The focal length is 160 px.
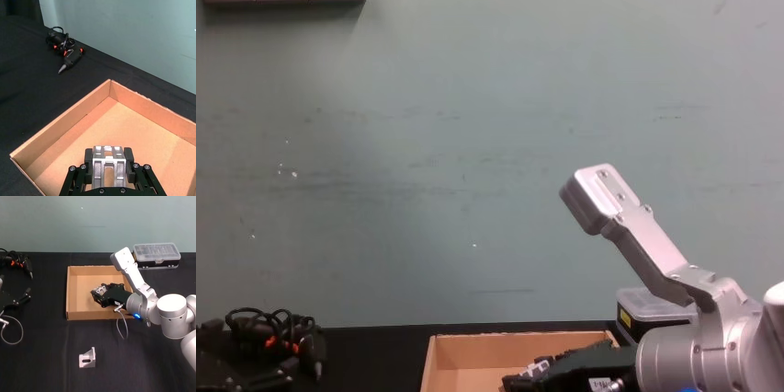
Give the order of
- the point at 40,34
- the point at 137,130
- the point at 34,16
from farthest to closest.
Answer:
the point at 34,16 → the point at 40,34 → the point at 137,130

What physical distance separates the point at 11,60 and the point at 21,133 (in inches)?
9.04

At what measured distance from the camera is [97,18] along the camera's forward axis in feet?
2.477

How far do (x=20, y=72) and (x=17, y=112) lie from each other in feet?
0.411

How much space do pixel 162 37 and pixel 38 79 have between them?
482mm

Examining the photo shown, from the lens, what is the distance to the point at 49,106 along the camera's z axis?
0.975 ft

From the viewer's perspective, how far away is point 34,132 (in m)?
0.255

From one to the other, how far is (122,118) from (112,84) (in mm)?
64

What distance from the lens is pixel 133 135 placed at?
10.25 inches

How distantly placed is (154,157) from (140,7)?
56.1 centimetres

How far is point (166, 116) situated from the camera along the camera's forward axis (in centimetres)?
26.2

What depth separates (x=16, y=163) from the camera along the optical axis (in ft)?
0.601

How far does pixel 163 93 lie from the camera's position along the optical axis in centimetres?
34.2

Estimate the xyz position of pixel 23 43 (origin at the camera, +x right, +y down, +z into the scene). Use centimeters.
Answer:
(-21.7, -16.0, 46.5)

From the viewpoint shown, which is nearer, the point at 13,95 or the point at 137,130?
the point at 137,130

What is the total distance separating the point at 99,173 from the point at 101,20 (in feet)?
2.429

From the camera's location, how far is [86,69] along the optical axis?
38.7 centimetres

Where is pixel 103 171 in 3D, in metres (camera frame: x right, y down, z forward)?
(0.005, 0.065, 0.141)

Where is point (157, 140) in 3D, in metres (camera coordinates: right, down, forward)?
(0.096, 0.068, 0.257)

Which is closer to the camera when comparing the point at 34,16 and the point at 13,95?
the point at 13,95

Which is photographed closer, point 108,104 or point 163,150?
point 163,150

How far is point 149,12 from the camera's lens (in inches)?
22.95

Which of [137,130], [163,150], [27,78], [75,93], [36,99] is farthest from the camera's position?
[27,78]
